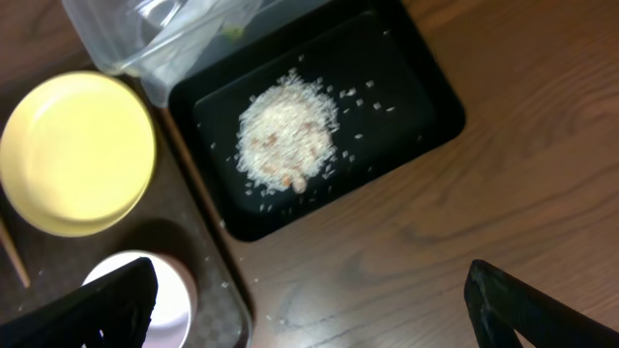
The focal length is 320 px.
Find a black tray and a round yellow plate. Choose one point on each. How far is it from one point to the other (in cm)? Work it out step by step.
Black tray: at (355, 39), depth ~ 36.1 cm
Round yellow plate: at (78, 143), depth ~ 37.2 cm
Offset across the image ~ 35.0 cm
Depth offset = 37.2 - 36.1 = 1.1 cm
Total distance = sqrt(offset across the image**2 + depth offset**2) = sqrt(35.0**2 + 1.1**2) = 35.0 cm
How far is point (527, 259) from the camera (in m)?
0.335
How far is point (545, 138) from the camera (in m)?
0.341
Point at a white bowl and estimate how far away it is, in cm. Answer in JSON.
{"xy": [172, 314], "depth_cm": 35.1}
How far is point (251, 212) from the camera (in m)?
0.358
